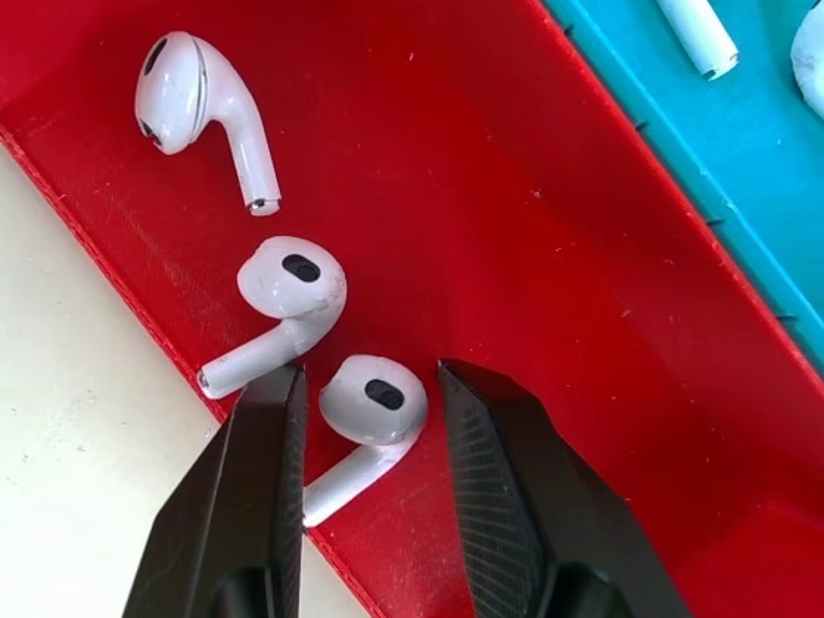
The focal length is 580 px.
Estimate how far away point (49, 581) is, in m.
0.11
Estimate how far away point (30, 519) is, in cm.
11.1
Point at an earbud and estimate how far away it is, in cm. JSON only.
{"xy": [190, 86], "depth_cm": 9.2}
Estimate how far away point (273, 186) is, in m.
0.10
